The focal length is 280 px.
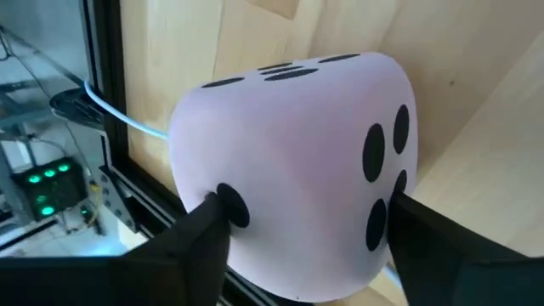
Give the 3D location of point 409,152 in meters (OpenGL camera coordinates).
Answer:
(0.051, 0.001, -0.104)

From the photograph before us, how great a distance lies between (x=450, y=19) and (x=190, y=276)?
0.13 meters

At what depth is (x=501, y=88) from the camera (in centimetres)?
10.5

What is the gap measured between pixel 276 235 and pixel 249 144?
0.099 ft

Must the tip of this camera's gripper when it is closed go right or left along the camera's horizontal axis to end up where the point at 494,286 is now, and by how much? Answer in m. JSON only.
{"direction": "right", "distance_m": 0.033}

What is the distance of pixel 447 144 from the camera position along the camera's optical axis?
0.12 m

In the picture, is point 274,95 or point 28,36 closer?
point 274,95

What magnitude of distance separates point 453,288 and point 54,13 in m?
1.97

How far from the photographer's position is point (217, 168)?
91 millimetres

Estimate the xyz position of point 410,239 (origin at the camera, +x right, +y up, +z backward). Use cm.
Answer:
(4.0, -2.5, -8.0)

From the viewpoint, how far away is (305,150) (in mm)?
74

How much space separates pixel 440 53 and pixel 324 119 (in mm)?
71

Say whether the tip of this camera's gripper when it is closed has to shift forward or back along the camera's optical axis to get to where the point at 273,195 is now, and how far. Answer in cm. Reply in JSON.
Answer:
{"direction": "back", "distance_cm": 3.0}

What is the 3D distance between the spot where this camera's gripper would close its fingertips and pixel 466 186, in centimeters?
8.1

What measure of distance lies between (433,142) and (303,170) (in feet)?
0.28

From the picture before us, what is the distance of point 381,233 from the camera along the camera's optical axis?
9.4 centimetres

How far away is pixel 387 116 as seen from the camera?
0.293 ft

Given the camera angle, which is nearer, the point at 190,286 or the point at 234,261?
the point at 190,286

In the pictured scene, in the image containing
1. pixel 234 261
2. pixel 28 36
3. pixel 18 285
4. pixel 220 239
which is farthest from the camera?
pixel 28 36

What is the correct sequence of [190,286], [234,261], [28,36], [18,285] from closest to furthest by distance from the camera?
[18,285] < [190,286] < [234,261] < [28,36]

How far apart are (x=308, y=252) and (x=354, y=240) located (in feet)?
0.05

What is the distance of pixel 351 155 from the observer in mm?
78

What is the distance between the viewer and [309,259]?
0.08 m

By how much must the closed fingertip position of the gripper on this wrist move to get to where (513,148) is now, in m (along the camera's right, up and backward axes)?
(0.087, 0.022, -0.001)

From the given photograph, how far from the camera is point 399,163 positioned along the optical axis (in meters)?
0.10

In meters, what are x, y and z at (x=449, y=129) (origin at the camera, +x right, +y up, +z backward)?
(0.078, 0.012, -0.121)

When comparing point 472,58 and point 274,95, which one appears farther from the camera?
point 472,58
